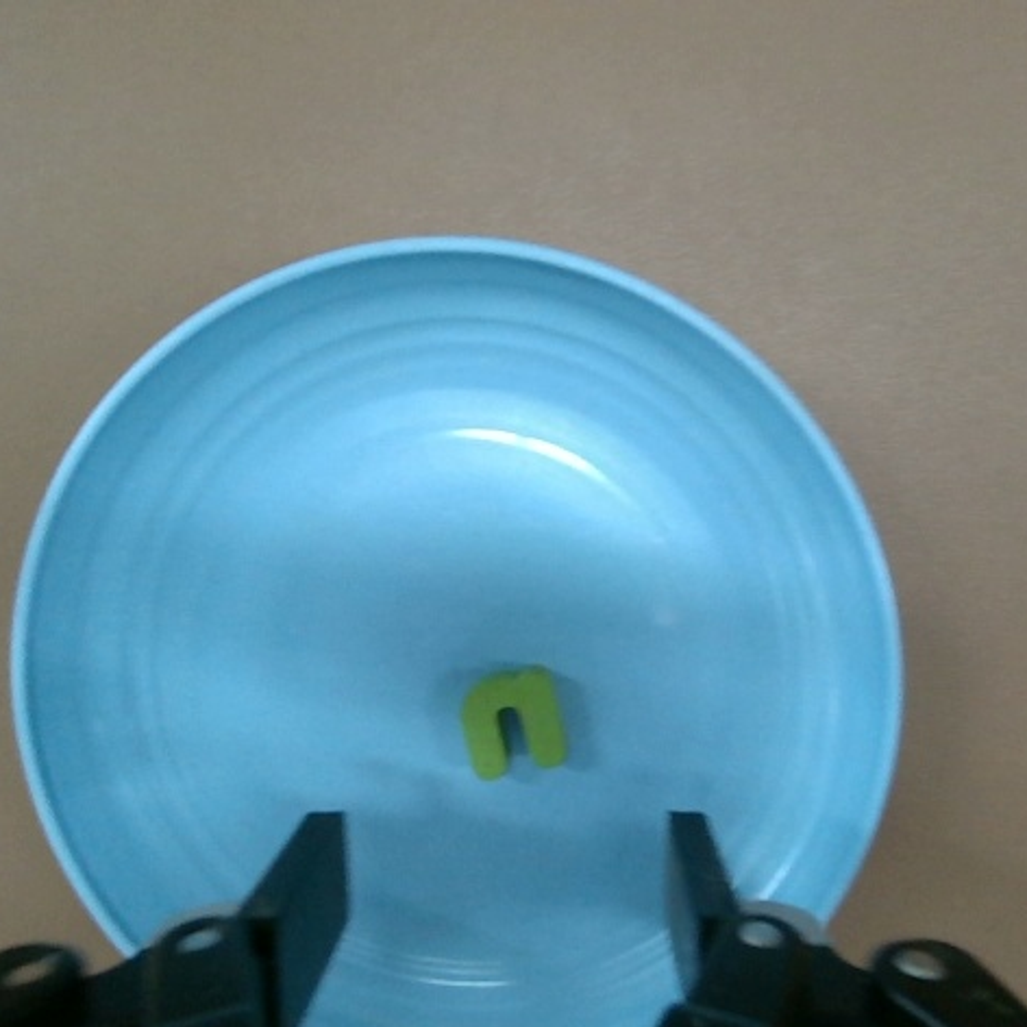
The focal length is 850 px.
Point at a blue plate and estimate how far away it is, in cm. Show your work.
Pixel: (399, 477)
Edges: (14, 641), (899, 641)
Apparent size = 899 - 14 = 885 px
Physical size ~ 19.3 cm
Distance from the camera = focal length * physical size / apparent size = 850 * 19.3 / 885 = 18.5 cm
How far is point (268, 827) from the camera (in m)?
0.209
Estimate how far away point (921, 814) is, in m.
0.211
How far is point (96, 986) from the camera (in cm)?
10.9
